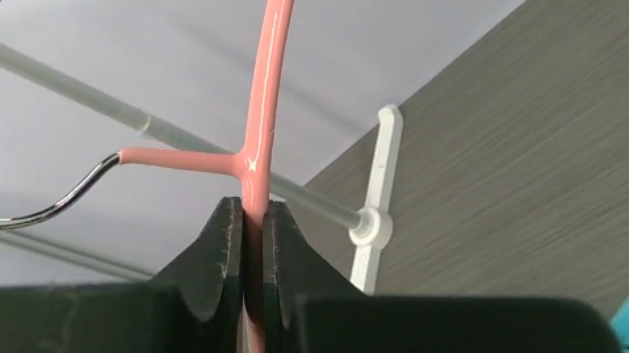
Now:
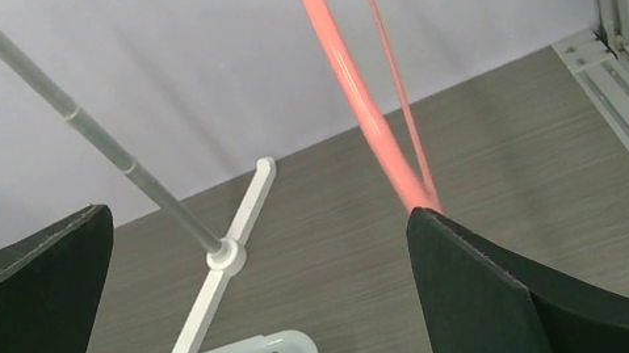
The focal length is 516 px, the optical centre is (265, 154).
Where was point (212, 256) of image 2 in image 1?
[354, 232]
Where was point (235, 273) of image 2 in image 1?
[385, 245]
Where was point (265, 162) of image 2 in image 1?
[387, 111]
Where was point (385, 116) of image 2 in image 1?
[516, 11]
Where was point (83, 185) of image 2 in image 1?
[212, 191]
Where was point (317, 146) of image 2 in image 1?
[441, 75]
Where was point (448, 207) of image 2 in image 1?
out of view
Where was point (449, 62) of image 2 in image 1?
out of view
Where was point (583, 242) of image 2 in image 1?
out of view
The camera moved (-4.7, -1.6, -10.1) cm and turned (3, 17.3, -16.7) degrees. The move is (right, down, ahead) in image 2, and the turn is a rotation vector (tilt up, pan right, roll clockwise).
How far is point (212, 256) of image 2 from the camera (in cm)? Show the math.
Same point in image 1: (354, 232)
Lens distortion: small
Corrected for the turn = (354, 232) rotated by (-3, -17.3, 16.7) degrees = (169, 260)
Shift in x = 169 − 212 = -43 px
Pixels from centre = 169 − 265 = -96 px
Depth = (focal length × move right − pixels from centre × move ahead) ÷ shift = (516 × (-4.7) − (-96) × (-10.1)) ÷ (-43) = (-2425.2 − 969.6) ÷ (-43) = -3394.8 ÷ (-43) = 78.9 cm
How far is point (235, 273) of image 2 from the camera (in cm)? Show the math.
Same point in image 1: (385, 245)
Lens distortion: small
Corrected for the turn = (385, 245) rotated by (-3, -17.3, 16.7) degrees = (195, 279)
Shift in x = 195 − 235 = -40 px
Pixels from centre = 195 − 265 = -70 px
Depth = (focal length × move right − pixels from centre × move ahead) ÷ shift = (516 × (-4.7) − (-70) × (-10.1)) ÷ (-40) = (-2425.2 − 707) ÷ (-40) = -3132.2 ÷ (-40) = 78.3 cm
